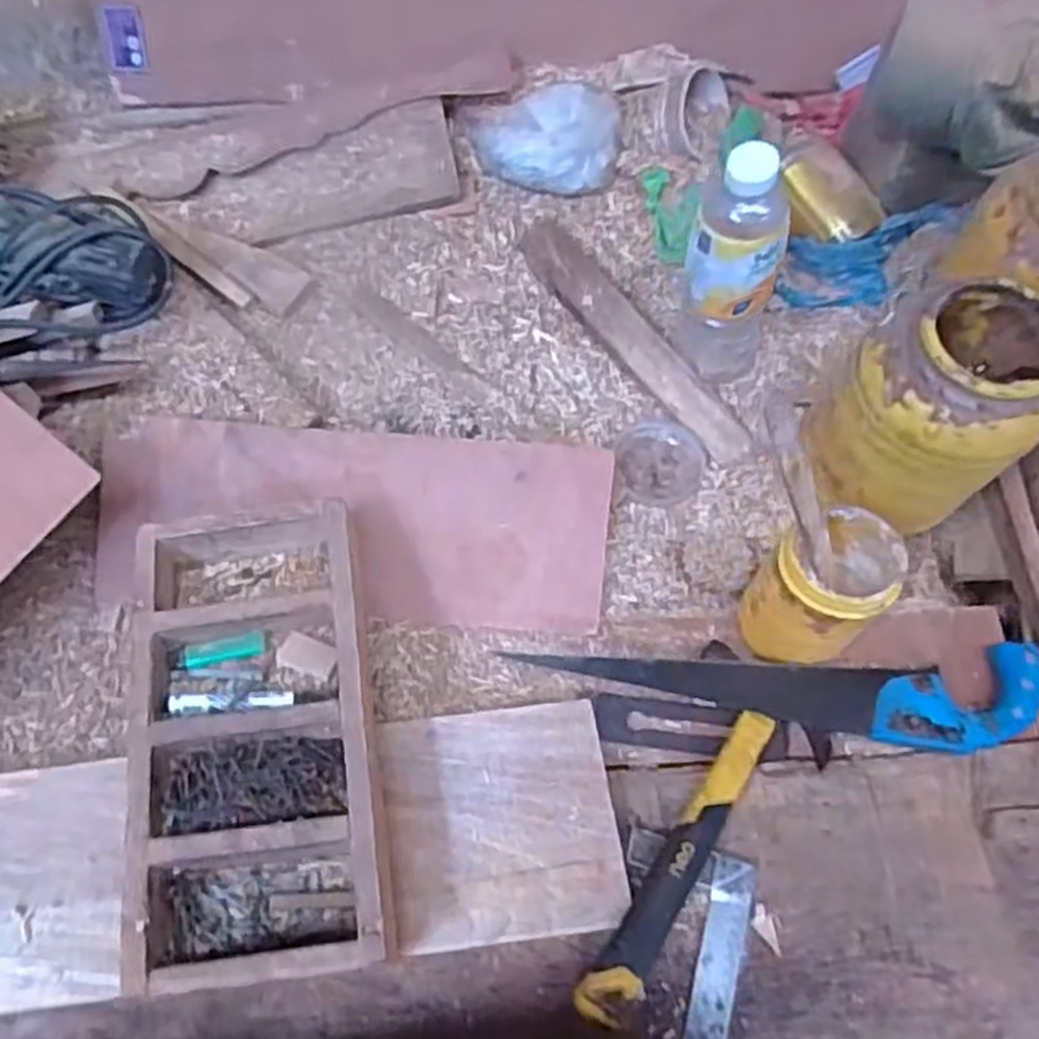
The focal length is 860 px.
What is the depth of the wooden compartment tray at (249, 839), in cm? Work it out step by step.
Opposite edges: (215, 522), (262, 981)
Physical size ≈ 36.9 cm
Size in pixels = √((262 − 215)² + (981 − 522)²) = 461 px
Distance from the camera = focal length × physical size / size in pixels = 860 × 36.9 / 461 = 68.8 cm
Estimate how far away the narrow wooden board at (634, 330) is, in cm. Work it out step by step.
Opposite edges: (529, 228), (745, 459)
Physical size ≈ 32.6 cm
Size in pixels = √((745 − 529)² + (459 − 228)²) = 316 px
Distance from the camera = focal length × physical size / size in pixels = 860 × 32.6 / 316 = 88.7 cm
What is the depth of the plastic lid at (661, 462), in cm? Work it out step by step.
Opposite edges: (615, 462), (707, 462)
Physical size ≈ 9.2 cm
Size in pixels = 707 − 615 = 92 px
Distance from the camera = focal length × physical size / size in pixels = 860 × 9.2 / 92 = 86.0 cm
